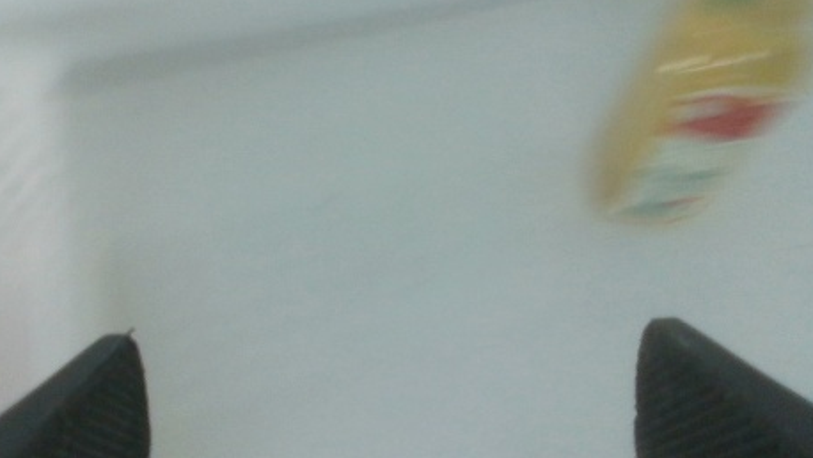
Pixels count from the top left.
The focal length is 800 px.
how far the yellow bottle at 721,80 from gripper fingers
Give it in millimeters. 281
